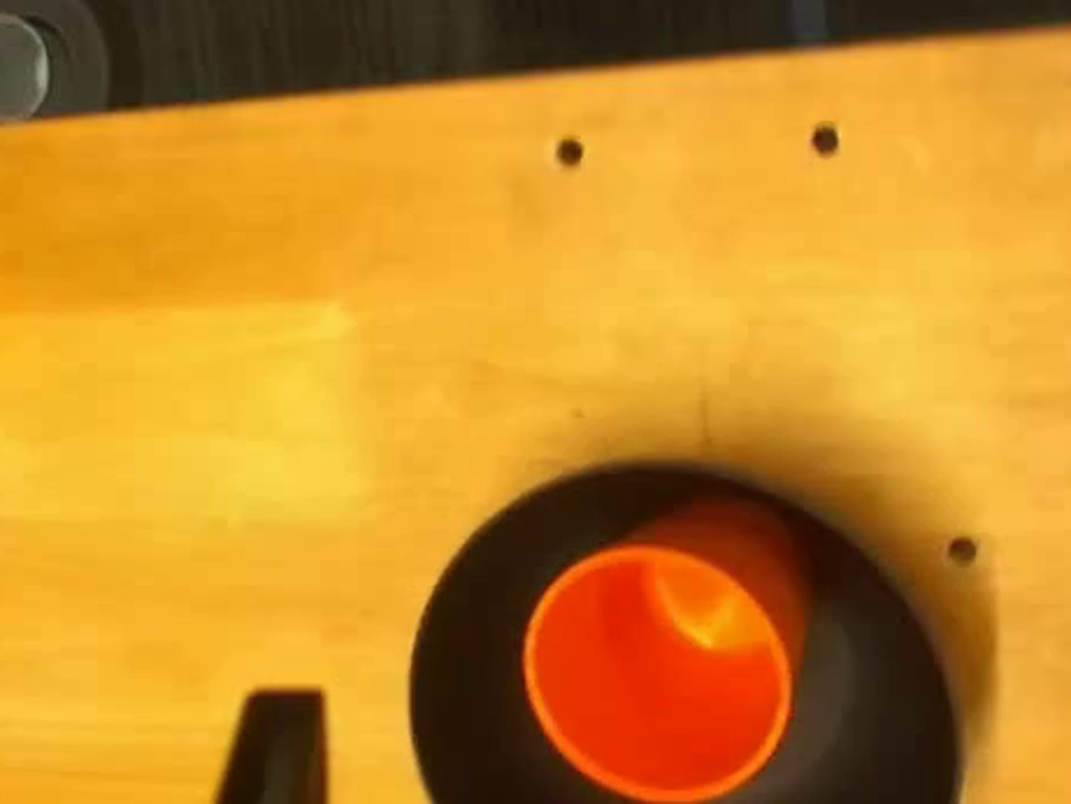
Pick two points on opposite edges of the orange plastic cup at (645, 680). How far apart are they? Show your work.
Physical size ≈ 8.9 cm
Endpoints: (544, 731), (807, 599)
Size in the image = sqrt((807 - 544)^2 + (731 - 599)^2) = 294 px
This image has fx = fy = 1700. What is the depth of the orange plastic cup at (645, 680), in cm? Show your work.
Distance = focal length * physical size / size in the image = 1700 * 8.9 / 294 = 51.5 cm
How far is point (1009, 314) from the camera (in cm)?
51.2
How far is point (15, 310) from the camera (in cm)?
64.3
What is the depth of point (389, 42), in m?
1.397
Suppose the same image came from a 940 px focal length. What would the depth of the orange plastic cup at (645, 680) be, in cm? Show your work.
Distance = focal length * physical size / size in the image = 940 * 8.9 / 294 = 28.5 cm
